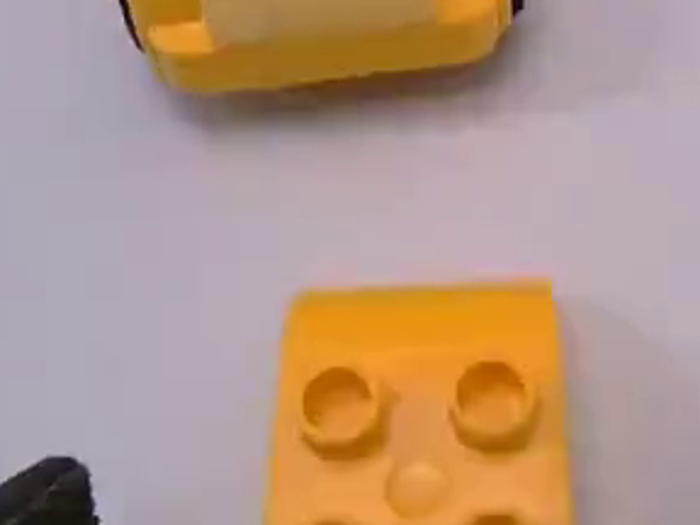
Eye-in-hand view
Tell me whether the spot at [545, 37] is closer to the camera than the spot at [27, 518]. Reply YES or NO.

NO

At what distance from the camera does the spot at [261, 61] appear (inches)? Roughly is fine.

6 inches

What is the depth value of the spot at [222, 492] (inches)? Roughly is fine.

5 inches

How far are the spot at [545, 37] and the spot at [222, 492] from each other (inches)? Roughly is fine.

3 inches

